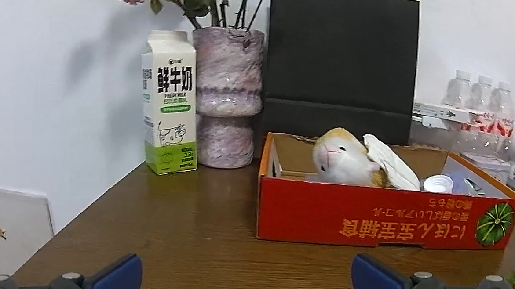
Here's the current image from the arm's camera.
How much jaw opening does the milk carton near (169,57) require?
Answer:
3.4 inches.
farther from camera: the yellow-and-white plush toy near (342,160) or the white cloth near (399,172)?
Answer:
The white cloth.
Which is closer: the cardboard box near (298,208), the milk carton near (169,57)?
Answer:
The cardboard box.
